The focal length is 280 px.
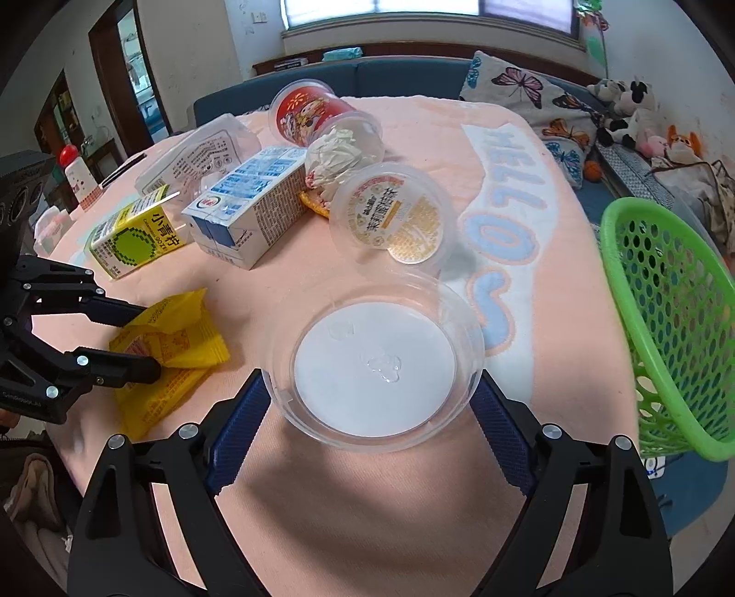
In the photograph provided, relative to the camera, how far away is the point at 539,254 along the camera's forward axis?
167 mm

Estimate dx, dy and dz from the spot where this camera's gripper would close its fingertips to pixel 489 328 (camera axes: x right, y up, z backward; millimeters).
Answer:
(61, 20, -9)

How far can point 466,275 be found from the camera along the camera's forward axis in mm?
161

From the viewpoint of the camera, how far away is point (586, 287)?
0.476 feet

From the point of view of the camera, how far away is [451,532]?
8.0cm

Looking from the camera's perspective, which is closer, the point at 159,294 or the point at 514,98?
the point at 159,294

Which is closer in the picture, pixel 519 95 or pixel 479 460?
pixel 479 460

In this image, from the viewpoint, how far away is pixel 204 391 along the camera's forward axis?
12.6cm

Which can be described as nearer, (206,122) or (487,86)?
(487,86)

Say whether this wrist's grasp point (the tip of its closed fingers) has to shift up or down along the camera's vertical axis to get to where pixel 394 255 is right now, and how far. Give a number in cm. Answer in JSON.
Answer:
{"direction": "up", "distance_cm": 6.1}

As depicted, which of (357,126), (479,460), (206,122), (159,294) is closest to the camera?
(479,460)

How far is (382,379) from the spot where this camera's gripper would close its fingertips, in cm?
0.9

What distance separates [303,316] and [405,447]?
0.279ft

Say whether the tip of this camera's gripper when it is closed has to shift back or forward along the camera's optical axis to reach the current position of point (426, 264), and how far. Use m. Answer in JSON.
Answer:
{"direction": "forward", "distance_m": 0.026}

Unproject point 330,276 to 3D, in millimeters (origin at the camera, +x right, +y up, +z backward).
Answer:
(-23, 12, -166)

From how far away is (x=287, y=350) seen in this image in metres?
0.137

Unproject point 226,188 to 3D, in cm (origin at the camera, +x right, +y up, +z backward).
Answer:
(-10.5, 7.9, -17.9)

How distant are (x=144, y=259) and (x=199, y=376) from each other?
15.9 cm

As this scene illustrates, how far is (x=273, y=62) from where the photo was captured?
3.763 ft

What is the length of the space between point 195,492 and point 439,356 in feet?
0.364

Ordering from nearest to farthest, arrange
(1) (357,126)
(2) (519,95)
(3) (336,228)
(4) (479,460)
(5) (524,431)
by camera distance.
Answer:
1. (5) (524,431)
2. (4) (479,460)
3. (3) (336,228)
4. (1) (357,126)
5. (2) (519,95)

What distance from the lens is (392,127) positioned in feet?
1.074

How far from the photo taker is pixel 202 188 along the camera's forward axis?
19.2 centimetres

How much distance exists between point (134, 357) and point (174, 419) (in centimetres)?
4.0

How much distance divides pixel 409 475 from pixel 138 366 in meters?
0.144

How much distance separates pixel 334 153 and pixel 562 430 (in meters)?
0.171

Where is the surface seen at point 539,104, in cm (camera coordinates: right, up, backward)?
(64.1, 72.6, -73.8)
